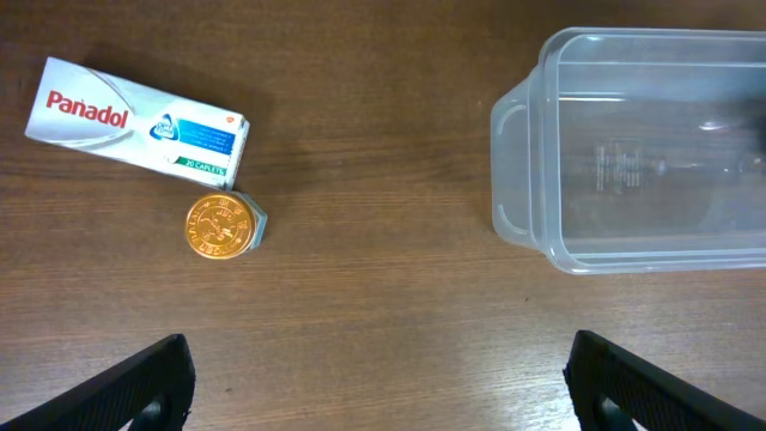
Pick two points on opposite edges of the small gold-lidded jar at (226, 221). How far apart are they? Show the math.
True span ≈ 3.8 cm
Edge pixels: (226, 193), (226, 258)
Apparent span = 258 - 193 = 65 px
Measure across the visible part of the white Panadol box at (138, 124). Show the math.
True span ≈ 4.8 cm
Edge pixels: (128, 161), (149, 88)
Apparent span = sqrt((149 - 128)^2 + (161 - 88)^2) = 76 px
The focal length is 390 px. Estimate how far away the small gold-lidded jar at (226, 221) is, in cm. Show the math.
Depth = focal length * true span / apparent span = 390 * 3.8 / 65 = 22.8 cm
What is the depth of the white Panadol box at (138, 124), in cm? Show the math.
Depth = focal length * true span / apparent span = 390 * 4.8 / 76 = 24.6 cm
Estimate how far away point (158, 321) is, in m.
0.272
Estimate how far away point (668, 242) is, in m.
0.325
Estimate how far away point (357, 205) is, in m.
0.290
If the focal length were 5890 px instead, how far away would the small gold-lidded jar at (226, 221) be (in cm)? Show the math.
Depth = focal length * true span / apparent span = 5890 * 3.8 / 65 = 344.3 cm
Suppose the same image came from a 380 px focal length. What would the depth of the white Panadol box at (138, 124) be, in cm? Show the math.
Depth = focal length * true span / apparent span = 380 * 4.8 / 76 = 24.0 cm
